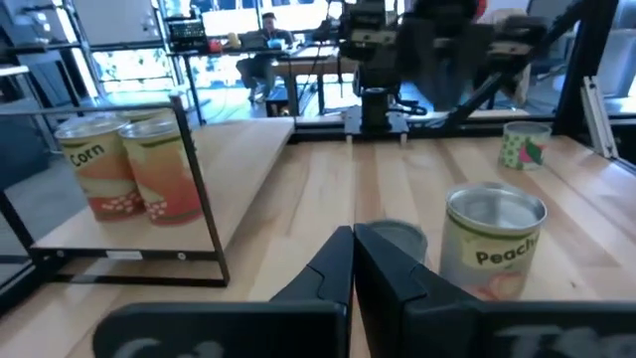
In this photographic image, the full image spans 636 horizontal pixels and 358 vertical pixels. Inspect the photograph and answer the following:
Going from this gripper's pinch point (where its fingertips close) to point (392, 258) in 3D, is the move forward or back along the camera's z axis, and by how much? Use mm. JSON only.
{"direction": "back", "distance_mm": 31}

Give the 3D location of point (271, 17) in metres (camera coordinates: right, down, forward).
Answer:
(-0.516, -1.721, 3.352)

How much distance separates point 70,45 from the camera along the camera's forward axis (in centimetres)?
322.3

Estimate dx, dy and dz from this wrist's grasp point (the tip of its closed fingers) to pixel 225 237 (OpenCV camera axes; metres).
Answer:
(-0.106, 0.036, 0.211)

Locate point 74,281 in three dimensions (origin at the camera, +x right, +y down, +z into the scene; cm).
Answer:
(-25.8, 10.4, 33.3)

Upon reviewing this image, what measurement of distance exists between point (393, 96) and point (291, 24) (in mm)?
3195

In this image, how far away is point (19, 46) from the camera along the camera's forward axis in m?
2.90

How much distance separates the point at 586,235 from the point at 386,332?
39.3 cm

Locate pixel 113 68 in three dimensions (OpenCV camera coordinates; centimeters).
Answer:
(-232.0, -127.3, 356.6)

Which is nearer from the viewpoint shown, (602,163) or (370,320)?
(370,320)

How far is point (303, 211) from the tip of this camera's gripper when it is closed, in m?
0.33

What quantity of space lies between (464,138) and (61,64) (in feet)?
13.40

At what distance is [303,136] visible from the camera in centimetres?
66.5

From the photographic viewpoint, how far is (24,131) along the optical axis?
2523 mm

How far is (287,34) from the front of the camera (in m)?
3.34

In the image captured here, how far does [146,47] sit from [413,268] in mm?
4131

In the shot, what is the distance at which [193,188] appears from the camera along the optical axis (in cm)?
33.5

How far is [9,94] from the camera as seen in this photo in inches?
108.65

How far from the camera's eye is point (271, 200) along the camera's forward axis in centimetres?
46.5

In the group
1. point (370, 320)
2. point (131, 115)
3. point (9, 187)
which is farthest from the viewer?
point (9, 187)

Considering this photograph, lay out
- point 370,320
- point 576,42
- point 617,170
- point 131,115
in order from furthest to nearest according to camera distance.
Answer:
point 576,42
point 617,170
point 131,115
point 370,320

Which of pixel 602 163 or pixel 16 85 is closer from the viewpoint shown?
pixel 602 163

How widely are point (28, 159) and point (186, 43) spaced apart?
1790 mm

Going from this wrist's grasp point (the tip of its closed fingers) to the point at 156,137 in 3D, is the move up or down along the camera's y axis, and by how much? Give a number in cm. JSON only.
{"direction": "up", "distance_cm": 6.0}

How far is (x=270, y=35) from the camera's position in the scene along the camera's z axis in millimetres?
3390

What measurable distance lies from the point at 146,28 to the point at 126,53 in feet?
1.24
